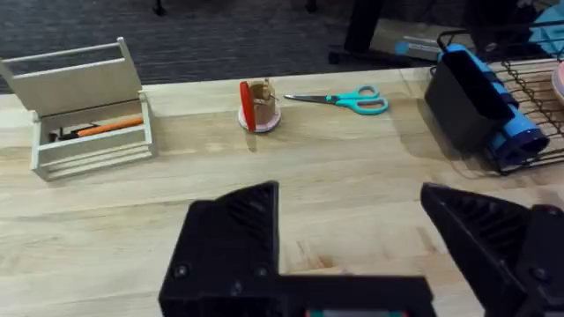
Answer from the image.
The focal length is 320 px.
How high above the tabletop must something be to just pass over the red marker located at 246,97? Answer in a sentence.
Measured up from the tabletop, the highest point of the red marker located at 246,97 is at 129 millimetres.
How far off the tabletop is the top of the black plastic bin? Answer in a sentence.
The top of the black plastic bin is 130 millimetres above the tabletop.
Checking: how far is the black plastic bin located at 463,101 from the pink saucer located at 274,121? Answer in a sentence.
As the crow flies, the black plastic bin located at 463,101 to the pink saucer located at 274,121 is 314 millimetres.
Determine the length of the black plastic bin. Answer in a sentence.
The real-world length of the black plastic bin comes to approximately 144 millimetres.
